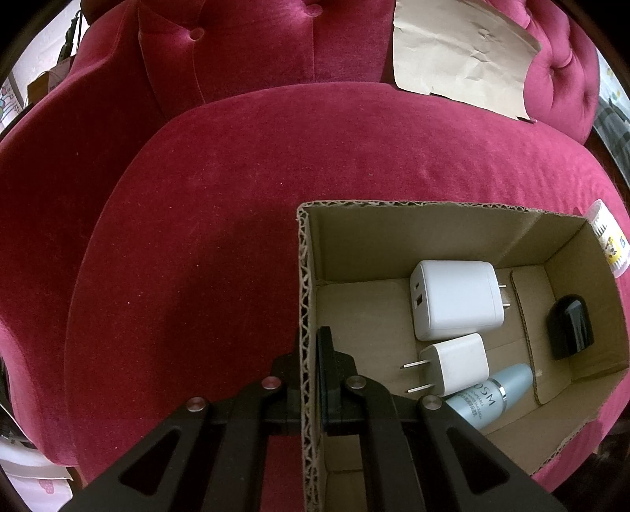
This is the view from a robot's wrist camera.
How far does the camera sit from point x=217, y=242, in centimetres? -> I'd say 16.8 cm.
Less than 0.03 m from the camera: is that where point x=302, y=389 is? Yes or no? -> No.
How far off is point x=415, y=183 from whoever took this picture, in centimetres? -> I'd estimate 18.1 cm.
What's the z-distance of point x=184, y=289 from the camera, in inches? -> 6.0 in, roughly.
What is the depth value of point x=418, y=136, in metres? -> 0.211 m, roughly.
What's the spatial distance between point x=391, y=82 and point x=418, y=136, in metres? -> The distance is about 0.185 m.
